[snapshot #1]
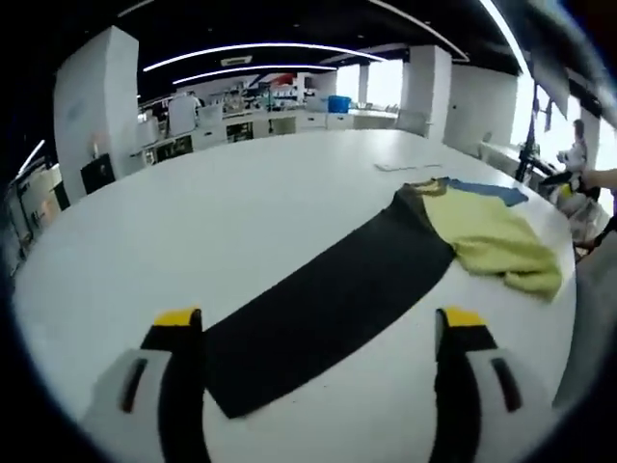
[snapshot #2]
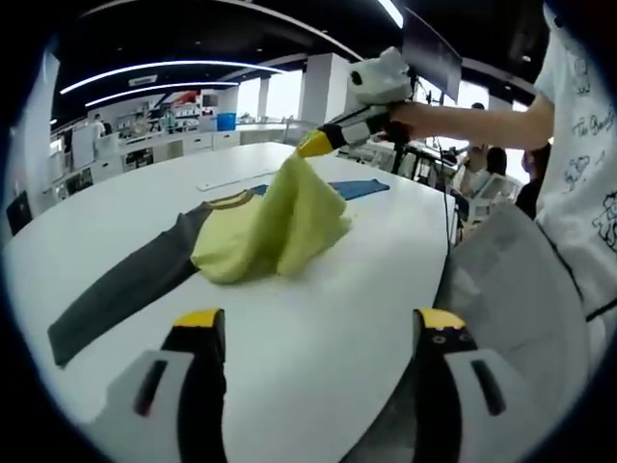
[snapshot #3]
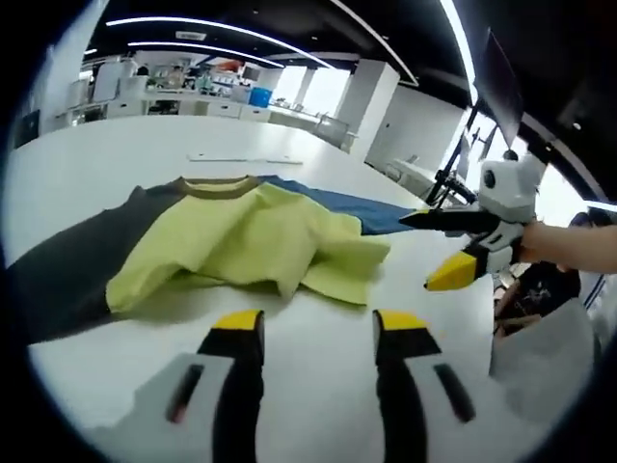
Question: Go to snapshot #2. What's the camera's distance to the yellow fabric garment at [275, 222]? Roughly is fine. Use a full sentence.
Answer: The distance between the lens and the yellow fabric garment at [275, 222] is 26 cm.

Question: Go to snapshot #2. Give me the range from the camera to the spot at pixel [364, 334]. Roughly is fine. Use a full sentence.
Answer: The camera is separated from the spot at pixel [364, 334] by 20 cm.

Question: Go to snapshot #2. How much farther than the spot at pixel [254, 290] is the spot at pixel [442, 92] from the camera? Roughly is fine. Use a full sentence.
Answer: The depth of the spot at pixel [442, 92] minus the depth of the spot at pixel [254, 290] comes out to 54 cm.

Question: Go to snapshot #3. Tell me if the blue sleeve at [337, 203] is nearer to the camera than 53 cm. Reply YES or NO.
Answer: YES

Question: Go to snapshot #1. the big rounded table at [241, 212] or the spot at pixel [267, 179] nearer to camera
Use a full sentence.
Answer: Of the big rounded table at [241, 212] and the spot at pixel [267, 179], the camera is closer to the big rounded table at [241, 212].

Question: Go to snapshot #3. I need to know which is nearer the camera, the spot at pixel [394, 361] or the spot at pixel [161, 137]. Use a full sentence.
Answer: Comparing the spot at pixel [394, 361] and the spot at pixel [161, 137], the smaller distance from the camera belongs to the spot at pixel [394, 361].

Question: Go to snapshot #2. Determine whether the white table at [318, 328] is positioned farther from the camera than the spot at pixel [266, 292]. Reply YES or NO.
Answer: NO

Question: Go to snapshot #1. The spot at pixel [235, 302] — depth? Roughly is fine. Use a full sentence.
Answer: The spot at pixel [235, 302] appears at a camera distance of 19 cm.

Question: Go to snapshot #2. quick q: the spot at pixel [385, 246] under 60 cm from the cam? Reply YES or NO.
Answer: YES

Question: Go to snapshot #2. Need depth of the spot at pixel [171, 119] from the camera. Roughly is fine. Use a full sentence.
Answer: The camera is separated from the spot at pixel [171, 119] by 414 cm.

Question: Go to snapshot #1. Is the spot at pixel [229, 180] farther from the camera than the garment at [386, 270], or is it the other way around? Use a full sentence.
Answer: Comparing the garment at [386, 270] and the spot at pixel [229, 180], the more distant object is the spot at pixel [229, 180].

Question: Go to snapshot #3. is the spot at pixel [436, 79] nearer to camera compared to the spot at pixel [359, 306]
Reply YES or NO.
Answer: NO

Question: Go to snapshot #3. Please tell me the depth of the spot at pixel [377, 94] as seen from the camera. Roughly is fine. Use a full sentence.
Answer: Relative to the camera, the spot at pixel [377, 94] sits at a depth of 362 cm.

